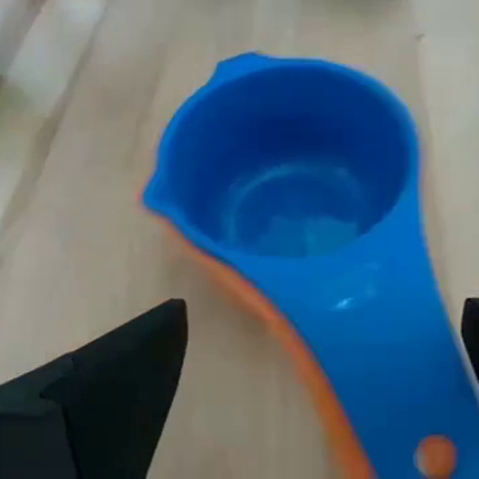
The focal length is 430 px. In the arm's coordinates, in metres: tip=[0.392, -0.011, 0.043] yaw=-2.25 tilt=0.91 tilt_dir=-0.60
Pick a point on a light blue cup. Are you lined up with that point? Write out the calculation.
Light blue cup: pixel (300, 240)
Where the gripper would land if it went straight down: (322, 314)
Error right in the image: about -0.007 m
Error up in the image: about 0.044 m
Image right, in the arm's axes = (cos(yaw), sin(yaw)) = (cos(-2.25), sin(-2.25)) = (-0.628, -0.778)
Image up, in the arm's axes = (-sin(yaw), cos(yaw)) = (0.778, -0.628)
Move = error right * image right + error up * image up = -0.007 * (-0.628, -0.778) + 0.044 * (0.778, -0.628) = (0.039, -0.022) m
Target = tip + move = (0.392, -0.011) + (0.039, -0.022) = (0.431, -0.033) m
Distance to move = sqrt(0.039^2 + (-0.022)^2) = 0.045 m
Lined up (within 0.02 m)? 0.045 >= 0.02, so no
